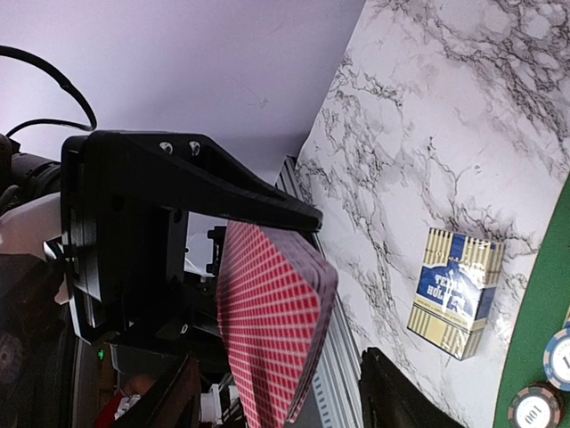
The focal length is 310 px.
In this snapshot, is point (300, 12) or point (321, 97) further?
point (321, 97)

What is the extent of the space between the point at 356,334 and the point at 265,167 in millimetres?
397

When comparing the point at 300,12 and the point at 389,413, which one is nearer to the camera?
the point at 389,413

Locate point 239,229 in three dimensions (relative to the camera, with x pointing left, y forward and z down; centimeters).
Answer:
(1.6, 12.3, 0.7)

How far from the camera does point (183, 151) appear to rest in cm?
12.2

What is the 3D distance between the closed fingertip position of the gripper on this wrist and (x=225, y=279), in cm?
5.7

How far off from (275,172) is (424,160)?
0.41 metres

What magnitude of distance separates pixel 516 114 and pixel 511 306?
0.14 m

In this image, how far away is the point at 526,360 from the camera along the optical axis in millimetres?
142

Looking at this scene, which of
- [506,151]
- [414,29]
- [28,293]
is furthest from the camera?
[414,29]

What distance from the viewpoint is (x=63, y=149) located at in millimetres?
100

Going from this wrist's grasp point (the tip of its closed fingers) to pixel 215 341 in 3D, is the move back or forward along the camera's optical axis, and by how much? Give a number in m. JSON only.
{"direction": "forward", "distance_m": 0.049}

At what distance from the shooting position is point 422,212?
0.872 feet

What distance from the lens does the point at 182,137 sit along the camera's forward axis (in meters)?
0.12

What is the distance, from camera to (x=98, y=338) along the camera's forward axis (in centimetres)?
12.7

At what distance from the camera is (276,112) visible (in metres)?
0.54

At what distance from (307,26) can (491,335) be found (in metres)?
0.48

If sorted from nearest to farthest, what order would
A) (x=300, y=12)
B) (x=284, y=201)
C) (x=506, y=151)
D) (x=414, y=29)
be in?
(x=284, y=201) < (x=506, y=151) < (x=414, y=29) < (x=300, y=12)

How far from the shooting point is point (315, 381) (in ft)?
1.31

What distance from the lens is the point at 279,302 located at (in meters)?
0.08

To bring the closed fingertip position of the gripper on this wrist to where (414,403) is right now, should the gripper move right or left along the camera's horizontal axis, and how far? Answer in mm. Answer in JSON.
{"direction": "right", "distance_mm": 32}

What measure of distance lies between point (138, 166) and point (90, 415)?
4.70 m

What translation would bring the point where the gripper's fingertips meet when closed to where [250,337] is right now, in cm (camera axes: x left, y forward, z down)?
(1.1, 0.7, -0.8)

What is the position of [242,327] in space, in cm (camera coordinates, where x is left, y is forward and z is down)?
(1.3, 10.9, 4.3)

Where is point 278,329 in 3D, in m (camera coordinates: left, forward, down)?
(0.000, 0.083, 0.033)

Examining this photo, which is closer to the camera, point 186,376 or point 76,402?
point 186,376

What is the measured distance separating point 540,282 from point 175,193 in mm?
218
